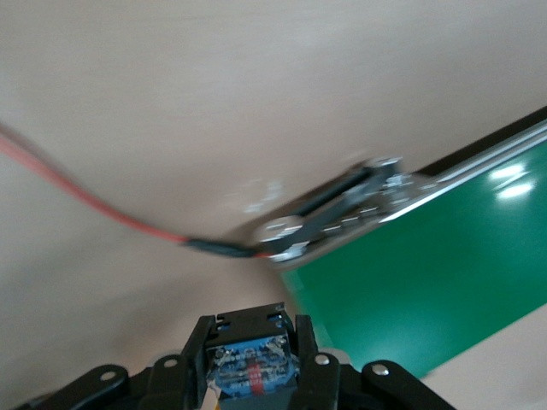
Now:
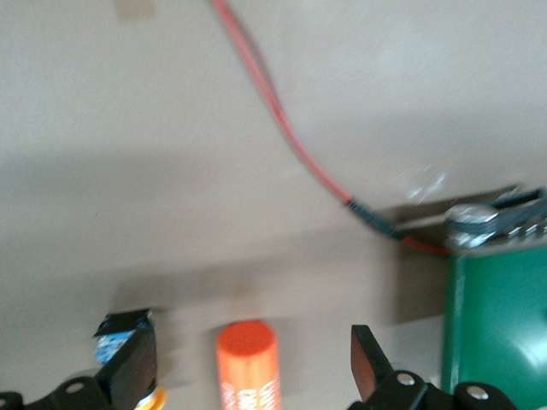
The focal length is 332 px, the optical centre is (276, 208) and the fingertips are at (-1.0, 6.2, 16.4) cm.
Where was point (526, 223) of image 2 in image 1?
[337, 220]
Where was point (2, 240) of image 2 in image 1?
out of view
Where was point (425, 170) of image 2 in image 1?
[255, 184]
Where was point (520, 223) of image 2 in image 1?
[329, 223]
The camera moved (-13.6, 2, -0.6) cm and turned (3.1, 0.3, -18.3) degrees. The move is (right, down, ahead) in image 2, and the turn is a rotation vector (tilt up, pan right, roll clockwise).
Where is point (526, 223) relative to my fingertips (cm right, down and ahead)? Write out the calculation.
Same point in image 1: (337, 220)
Lens distortion: small
Corrected for the turn = (337, 220) rotated by (-3.1, -0.3, 18.3) degrees = (326, 256)
Disparity in x = 326 - 526 = -200 px
Pixels from centre = 326 - 276 = 50 px
Depth = (focal length * move right - pixels from centre * move ahead) / disparity = (332 * (-13.6) - 50 * (-0.6)) / (-200) = (-4515.2 - (-30)) / (-200) = -4485.2 / (-200) = 22.4 cm
Right of the camera: about 17.1 cm
Down from the camera: about 1.0 cm
From the fingertips = (right, down, depth) - fingertips = (17.1, 1.0, 22.4) - (-1.0, 6.2, 16.4) = (18.1, -5.2, 6.0) cm
If I closed now, would that point be between the fingertips? no
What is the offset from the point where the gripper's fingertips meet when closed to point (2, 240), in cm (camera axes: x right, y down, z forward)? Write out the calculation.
Same point in image 1: out of view, so can't triangulate
Estimated depth: about 22.5 cm
Right of the camera = (x - centre x) * depth / focal length = (2 - 276) * 22.5 / 332 = -18.6 cm
Down from the camera = (y - centre y) * depth / focal length = (240 - 208) * 22.5 / 332 = 2.2 cm
From the fingertips = (right, down, depth) - fingertips = (-18.6, 2.2, 22.5) - (-1.0, 6.2, 16.4) = (-17.6, -4.0, 6.1) cm
If I closed now, would that point be between the fingertips? no
